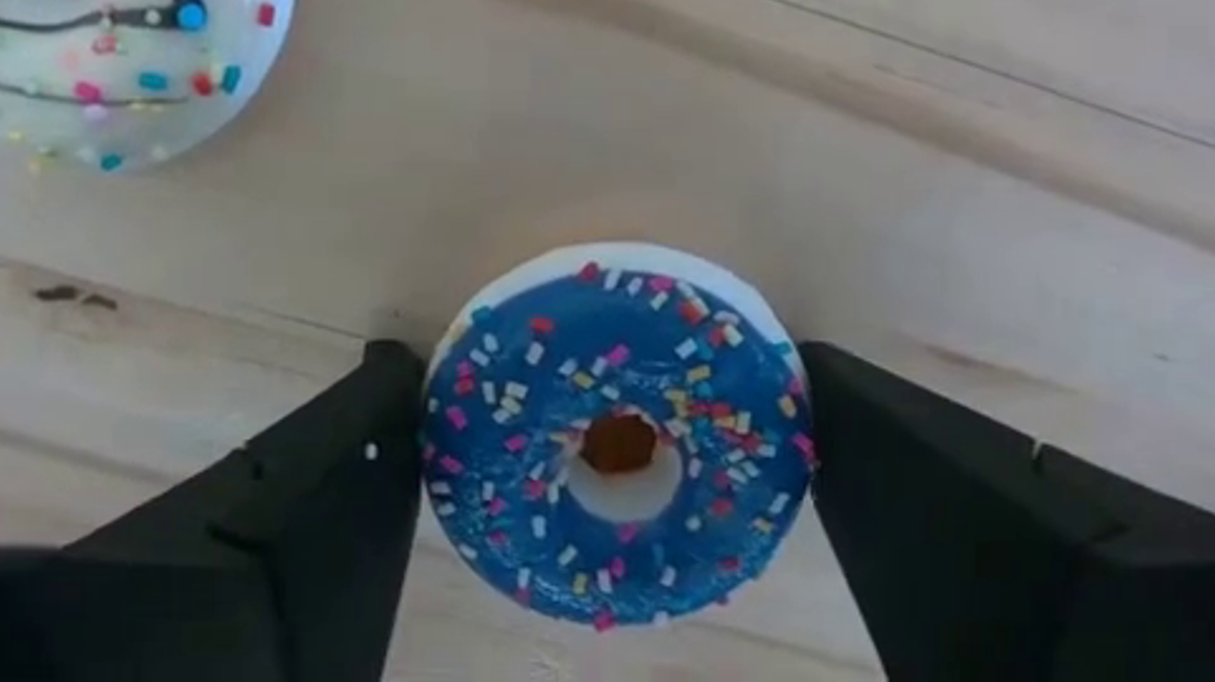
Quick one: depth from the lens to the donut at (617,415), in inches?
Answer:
That's 3.8 in.
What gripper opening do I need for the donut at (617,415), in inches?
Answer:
About 1.7 in.
